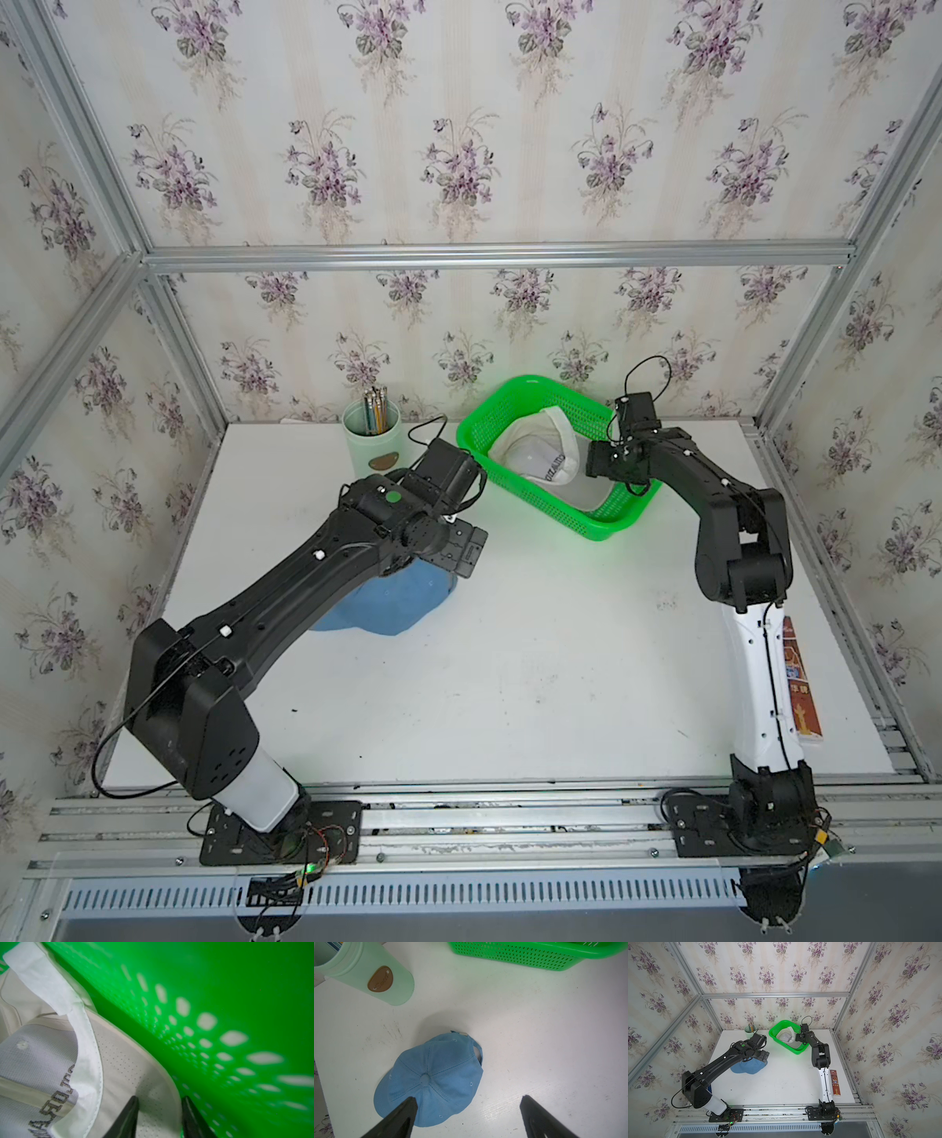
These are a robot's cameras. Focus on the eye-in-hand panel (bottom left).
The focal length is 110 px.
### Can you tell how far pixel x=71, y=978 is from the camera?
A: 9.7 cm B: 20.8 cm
A: 9.7 cm

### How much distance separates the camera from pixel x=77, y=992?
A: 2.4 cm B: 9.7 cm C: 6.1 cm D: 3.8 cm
B: 9.7 cm

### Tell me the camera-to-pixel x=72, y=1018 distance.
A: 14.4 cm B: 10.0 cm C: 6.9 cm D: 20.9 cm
B: 10.0 cm

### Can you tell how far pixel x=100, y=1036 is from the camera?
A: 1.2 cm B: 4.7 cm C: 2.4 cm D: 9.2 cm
D: 9.2 cm

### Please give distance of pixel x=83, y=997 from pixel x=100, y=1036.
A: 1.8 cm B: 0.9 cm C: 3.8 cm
C: 3.8 cm

